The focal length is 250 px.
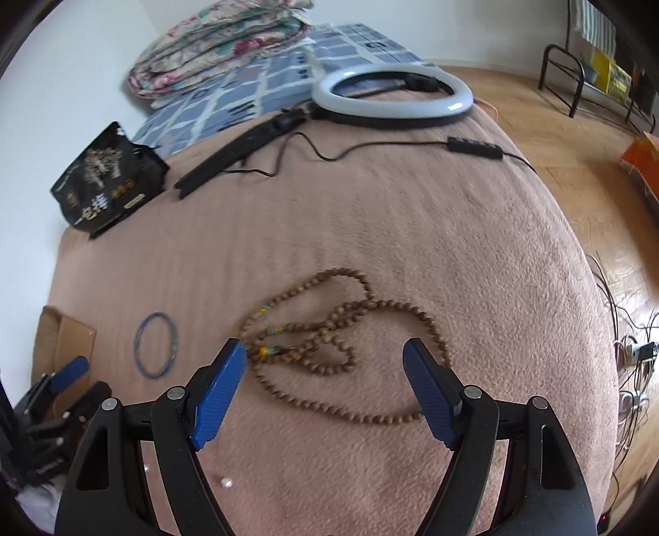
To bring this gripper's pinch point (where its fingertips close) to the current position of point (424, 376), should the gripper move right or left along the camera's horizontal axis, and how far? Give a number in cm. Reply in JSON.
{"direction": "right", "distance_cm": 3.8}

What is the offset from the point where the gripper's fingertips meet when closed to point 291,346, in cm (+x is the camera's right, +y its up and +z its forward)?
(-2.5, -1.6, 4.8)

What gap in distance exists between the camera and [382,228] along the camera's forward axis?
20.6 centimetres

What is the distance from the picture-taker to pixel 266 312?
0.644ft

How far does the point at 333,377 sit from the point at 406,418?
2.27 inches

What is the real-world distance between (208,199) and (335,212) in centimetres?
16.9

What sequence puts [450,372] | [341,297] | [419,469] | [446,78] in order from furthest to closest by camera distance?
[446,78], [341,297], [419,469], [450,372]

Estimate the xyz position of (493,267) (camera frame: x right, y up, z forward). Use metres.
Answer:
(0.133, 0.005, 0.167)

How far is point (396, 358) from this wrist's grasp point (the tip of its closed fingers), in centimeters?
5.9

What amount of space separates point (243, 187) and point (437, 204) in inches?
8.35

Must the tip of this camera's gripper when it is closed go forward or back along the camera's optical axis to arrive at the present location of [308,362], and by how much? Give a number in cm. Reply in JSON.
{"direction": "forward", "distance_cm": 3.9}

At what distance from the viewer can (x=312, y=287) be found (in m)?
0.197

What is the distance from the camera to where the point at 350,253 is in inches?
7.98

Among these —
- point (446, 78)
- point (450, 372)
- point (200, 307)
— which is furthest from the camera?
point (446, 78)

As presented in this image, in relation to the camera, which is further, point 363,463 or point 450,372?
point 363,463

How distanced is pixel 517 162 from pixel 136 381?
48.3 centimetres

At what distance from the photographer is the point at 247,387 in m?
0.172

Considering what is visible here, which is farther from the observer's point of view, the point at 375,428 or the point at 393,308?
the point at 393,308

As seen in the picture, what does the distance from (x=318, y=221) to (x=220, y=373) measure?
166 mm

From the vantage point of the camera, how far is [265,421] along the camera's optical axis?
0.158 metres

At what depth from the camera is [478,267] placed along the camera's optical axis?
0.171 meters

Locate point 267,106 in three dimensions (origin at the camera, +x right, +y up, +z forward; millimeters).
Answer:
(-107, 314, 393)

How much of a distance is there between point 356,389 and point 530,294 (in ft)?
0.503

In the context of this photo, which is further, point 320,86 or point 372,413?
point 320,86

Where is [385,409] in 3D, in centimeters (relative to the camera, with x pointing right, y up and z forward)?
(4.0, -8.8, 14.5)

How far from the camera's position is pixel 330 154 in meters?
0.265

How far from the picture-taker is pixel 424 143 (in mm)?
243
